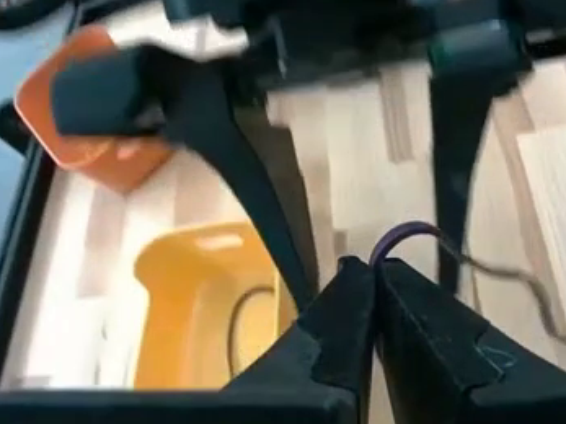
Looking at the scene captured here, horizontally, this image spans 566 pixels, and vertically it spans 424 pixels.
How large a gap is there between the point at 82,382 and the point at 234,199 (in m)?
0.17

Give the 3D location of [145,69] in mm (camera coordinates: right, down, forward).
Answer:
(-42, -45, 167)

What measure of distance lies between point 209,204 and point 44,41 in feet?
7.56

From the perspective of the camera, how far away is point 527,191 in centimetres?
31.8

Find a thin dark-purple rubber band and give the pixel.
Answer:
[400,232]

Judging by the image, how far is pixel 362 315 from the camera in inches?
3.09

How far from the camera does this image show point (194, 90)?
0.560 feet

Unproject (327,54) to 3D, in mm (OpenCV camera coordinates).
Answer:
(13, -47, 156)

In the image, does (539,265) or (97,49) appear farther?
(97,49)

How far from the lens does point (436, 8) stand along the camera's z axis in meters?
0.16

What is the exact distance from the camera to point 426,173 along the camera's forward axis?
1.155 feet

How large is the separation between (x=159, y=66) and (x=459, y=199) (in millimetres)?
104

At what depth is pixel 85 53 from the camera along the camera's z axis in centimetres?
50.2

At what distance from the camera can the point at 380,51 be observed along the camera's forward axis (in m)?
0.16

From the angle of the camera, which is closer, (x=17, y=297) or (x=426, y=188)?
(x=426, y=188)

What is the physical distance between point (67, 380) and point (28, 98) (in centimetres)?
25.1

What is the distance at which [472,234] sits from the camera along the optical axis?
321mm

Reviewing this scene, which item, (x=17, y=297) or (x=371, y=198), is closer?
(x=371, y=198)
